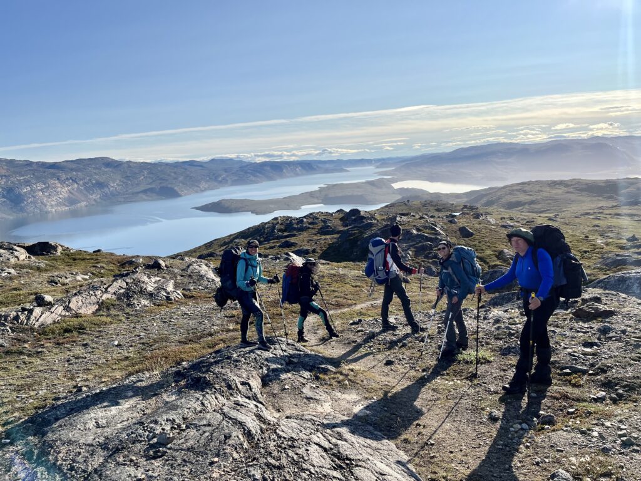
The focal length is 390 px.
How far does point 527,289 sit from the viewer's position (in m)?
9.04

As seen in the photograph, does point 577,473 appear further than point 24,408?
No

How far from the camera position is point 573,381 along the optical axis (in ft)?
31.8

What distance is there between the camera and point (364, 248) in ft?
220

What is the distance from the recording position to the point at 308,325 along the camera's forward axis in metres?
18.8

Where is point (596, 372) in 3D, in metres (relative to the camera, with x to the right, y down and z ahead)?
(7.01, 3.36, 9.89)

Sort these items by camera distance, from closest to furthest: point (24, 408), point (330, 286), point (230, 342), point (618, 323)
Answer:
point (24, 408), point (618, 323), point (230, 342), point (330, 286)

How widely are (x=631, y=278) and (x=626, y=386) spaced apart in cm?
1490

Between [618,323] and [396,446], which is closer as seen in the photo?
[396,446]

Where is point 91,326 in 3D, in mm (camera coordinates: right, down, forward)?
(-11593, 4361, 19719)

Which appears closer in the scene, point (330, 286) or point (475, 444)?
point (475, 444)

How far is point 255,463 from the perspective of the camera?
6.77 metres

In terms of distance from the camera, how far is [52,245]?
4622 centimetres

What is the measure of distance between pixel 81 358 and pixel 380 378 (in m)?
11.7

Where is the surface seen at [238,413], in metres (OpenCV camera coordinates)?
(-1.76, 3.70, 8.34)

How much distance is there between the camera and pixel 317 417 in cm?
873

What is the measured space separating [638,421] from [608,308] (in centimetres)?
835

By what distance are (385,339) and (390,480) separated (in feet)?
27.1

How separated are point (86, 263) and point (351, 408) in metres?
41.3

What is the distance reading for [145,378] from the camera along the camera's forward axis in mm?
11461

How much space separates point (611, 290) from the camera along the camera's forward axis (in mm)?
20016

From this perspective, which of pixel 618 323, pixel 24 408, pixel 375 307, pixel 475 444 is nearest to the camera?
pixel 475 444

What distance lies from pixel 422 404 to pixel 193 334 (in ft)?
39.7
